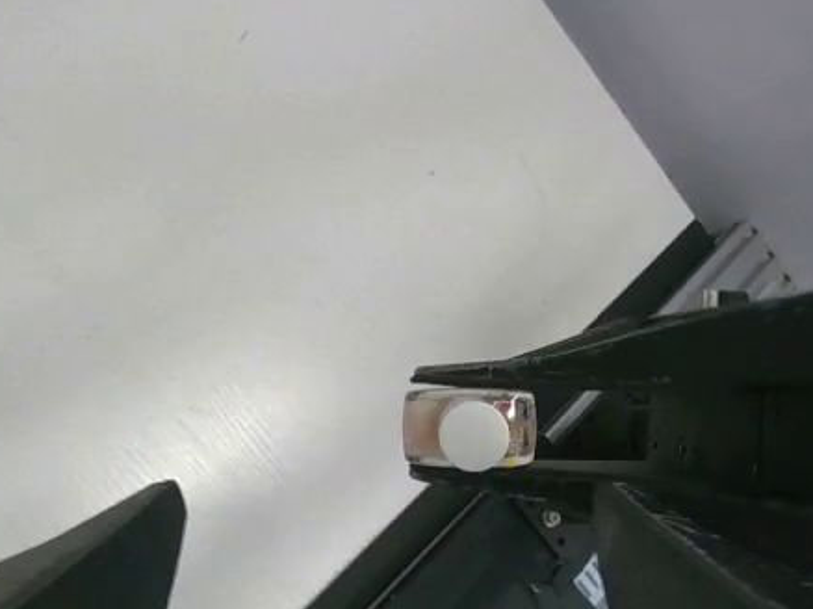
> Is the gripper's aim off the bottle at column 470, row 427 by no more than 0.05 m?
yep
